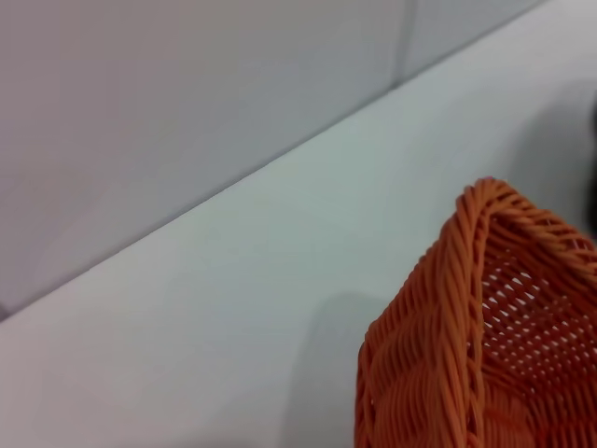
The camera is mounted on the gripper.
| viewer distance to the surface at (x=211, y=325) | 0.40 meters. |
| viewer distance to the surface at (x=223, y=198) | 0.47 meters. |
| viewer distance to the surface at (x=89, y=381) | 0.38 meters. |
